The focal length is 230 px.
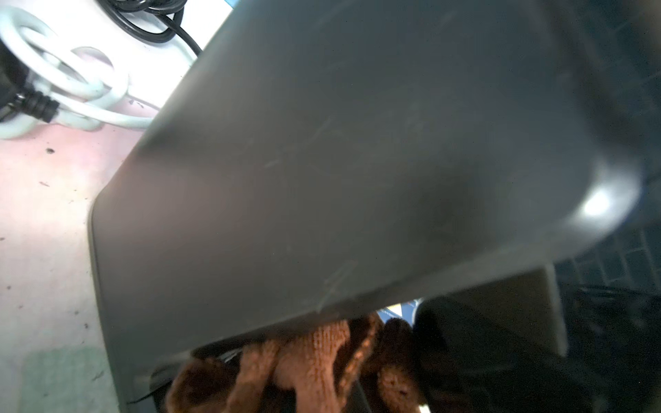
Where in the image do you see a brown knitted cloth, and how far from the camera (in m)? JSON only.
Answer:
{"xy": [314, 353], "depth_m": 0.061}

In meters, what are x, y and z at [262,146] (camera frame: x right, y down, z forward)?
(-0.017, -0.020, 0.066)

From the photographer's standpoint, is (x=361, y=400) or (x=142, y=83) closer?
(x=361, y=400)

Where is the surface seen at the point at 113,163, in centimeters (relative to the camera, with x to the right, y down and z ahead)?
(-13.6, -3.5, 14.9)

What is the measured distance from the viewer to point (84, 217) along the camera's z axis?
0.130 m

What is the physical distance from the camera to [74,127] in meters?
0.135

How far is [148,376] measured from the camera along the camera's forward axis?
0.326 ft

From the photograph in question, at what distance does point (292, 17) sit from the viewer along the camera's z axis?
61 mm

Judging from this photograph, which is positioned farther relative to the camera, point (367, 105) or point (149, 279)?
point (149, 279)

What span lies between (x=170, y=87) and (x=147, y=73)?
17 millimetres

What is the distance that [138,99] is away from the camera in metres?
0.173

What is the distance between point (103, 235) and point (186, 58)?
0.193 metres

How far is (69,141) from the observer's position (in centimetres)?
13.6

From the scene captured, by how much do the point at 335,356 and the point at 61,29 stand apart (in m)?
0.249

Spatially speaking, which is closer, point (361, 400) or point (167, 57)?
point (361, 400)

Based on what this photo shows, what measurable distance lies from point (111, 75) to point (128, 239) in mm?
134

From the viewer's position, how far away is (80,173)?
0.442 feet

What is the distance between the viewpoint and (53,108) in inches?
4.66
